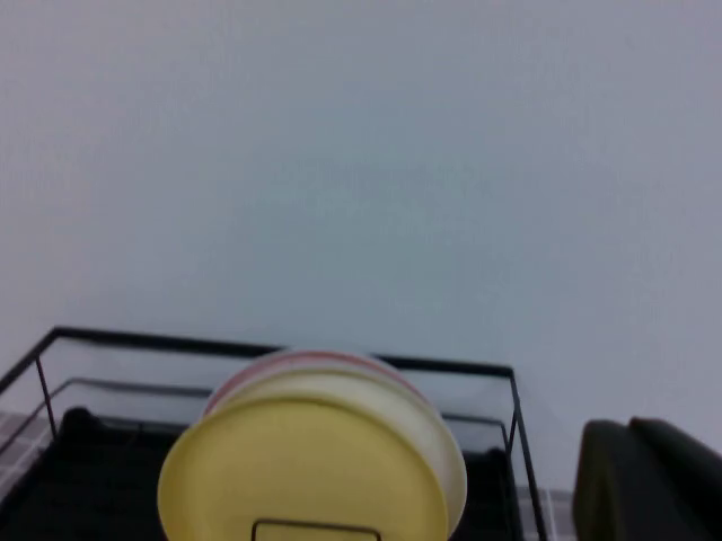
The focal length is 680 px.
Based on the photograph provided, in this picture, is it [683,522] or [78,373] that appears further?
[78,373]

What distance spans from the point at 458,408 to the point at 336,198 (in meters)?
0.214

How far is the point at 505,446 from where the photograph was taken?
59.2 cm

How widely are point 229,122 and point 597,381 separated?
1.148ft

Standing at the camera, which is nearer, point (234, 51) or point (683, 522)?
point (683, 522)

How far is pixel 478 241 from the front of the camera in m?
0.511

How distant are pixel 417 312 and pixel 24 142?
0.325 metres

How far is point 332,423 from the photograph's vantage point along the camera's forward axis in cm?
43.6

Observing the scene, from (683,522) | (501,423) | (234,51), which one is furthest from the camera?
(501,423)

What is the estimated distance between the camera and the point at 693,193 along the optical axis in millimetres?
478

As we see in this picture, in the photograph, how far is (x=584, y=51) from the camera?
1.465 ft

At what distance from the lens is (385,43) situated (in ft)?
1.490

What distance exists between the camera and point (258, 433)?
0.444 m

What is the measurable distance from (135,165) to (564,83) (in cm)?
31.1

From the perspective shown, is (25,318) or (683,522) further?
(25,318)

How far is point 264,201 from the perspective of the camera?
515mm

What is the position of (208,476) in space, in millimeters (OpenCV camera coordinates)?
(-102, 129, 465)

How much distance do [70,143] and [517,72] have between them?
0.326m

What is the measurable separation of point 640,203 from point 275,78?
0.882ft

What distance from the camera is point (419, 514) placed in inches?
17.94

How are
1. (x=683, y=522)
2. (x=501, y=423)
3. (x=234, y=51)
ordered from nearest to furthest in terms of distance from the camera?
1. (x=683, y=522)
2. (x=234, y=51)
3. (x=501, y=423)

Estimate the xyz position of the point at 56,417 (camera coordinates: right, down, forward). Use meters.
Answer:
(-0.288, 0.127, 0.660)

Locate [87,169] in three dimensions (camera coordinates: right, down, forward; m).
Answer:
(-0.205, -0.087, 0.520)
